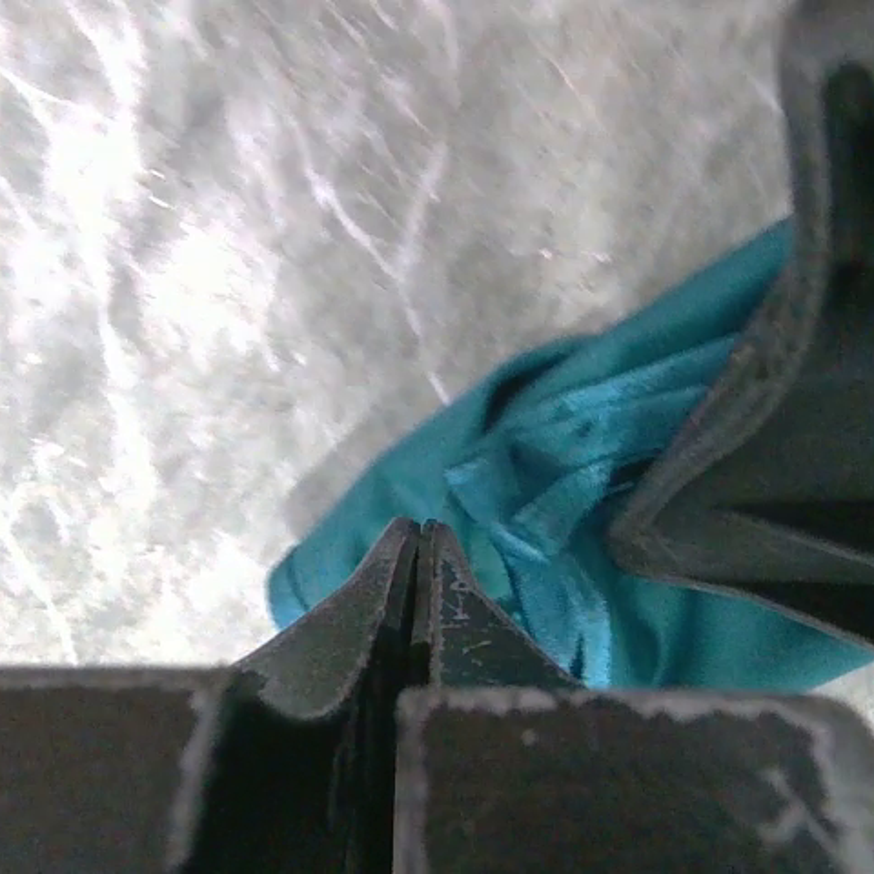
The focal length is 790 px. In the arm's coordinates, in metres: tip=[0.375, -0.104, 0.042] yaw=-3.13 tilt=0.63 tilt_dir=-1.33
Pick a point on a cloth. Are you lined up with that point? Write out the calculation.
Cloth: at (518, 465)
Going straight down, the gripper lands at: (435, 510)
Error right in the picture ~ 0.016 m
Error up in the picture ~ 0.010 m
Picture right, in the arm's axes = (cos(yaw), sin(yaw)) = (cos(-3.13), sin(-3.13)) = (-1.000, -0.012)
Picture up, in the arm's axes = (-sin(yaw), cos(yaw)) = (0.012, -1.000)
Move = error right * picture right + error up * picture up = 0.016 * (-1.000, -0.012) + 0.010 * (0.012, -1.000) = (-0.016, -0.010) m
New position = tip + move = (0.375, -0.104) + (-0.016, -0.010) = (0.359, -0.114) m
Distance to move = sqrt((-0.016)**2 + (-0.010)**2) = 0.019 m
Lined up (within 0.02 m)? 0.019 < 0.02, so yes
